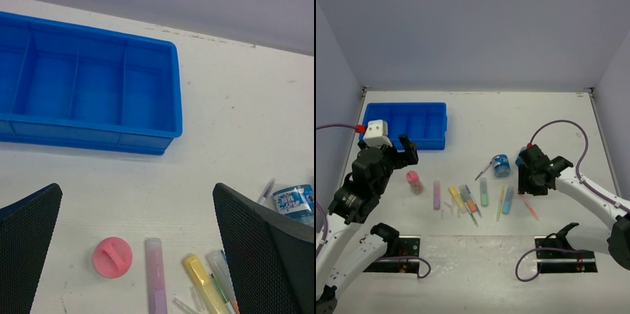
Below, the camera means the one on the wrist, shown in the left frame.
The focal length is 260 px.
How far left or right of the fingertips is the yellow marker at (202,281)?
0.09m right.
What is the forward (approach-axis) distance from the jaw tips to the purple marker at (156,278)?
0.04m.
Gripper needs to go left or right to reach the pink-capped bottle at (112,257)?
Left.
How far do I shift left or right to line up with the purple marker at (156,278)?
0.02m right.
